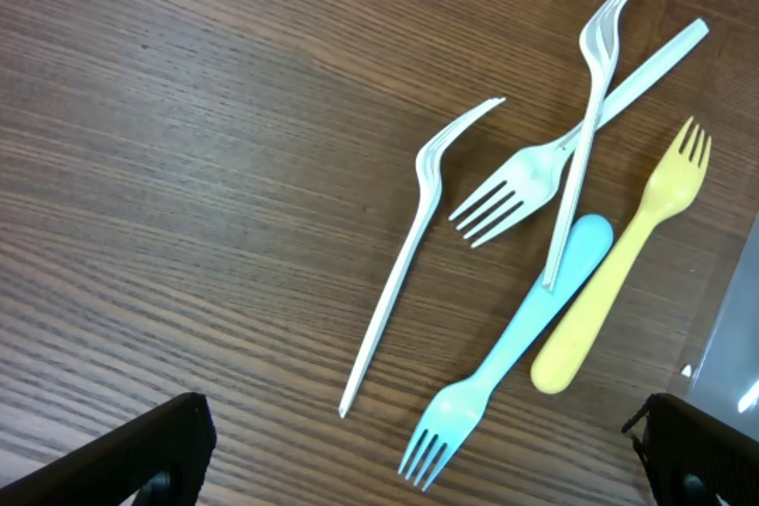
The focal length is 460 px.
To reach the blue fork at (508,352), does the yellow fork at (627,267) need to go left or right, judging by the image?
Left
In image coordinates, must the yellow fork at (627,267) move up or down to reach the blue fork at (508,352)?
Down
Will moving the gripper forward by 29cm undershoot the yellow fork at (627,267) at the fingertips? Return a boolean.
False
